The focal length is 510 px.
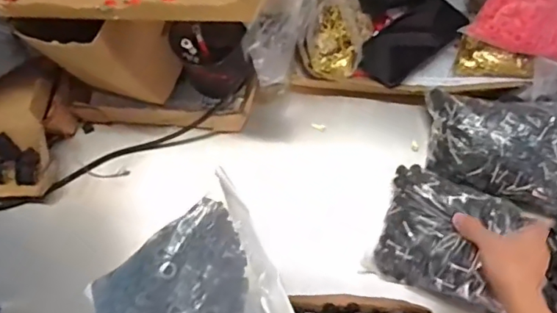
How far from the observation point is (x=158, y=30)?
0.670 m

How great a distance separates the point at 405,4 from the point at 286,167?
321 mm

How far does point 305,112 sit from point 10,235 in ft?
1.685

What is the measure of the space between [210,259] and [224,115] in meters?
0.279

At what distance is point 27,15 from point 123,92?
130 millimetres

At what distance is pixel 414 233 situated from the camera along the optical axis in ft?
2.024

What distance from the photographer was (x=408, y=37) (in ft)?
3.311

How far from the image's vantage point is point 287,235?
0.900 meters

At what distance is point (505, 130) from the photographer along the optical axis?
2.069ft

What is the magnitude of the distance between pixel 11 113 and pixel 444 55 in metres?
0.590

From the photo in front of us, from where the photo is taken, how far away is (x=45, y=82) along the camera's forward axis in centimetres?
70.4

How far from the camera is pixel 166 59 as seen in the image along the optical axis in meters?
0.706

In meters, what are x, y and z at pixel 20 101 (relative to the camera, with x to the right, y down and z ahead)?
(-0.322, -0.068, 0.703)

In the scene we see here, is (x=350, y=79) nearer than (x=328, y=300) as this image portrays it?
No

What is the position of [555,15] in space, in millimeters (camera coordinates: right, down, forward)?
(352, -178, 620)

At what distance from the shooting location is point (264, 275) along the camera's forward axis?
44.9 cm

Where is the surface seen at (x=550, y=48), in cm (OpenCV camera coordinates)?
(36.4, -14.3, 65.0)

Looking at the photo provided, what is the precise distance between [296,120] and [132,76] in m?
0.276

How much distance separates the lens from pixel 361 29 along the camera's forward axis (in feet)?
2.344

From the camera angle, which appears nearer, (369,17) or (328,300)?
(328,300)
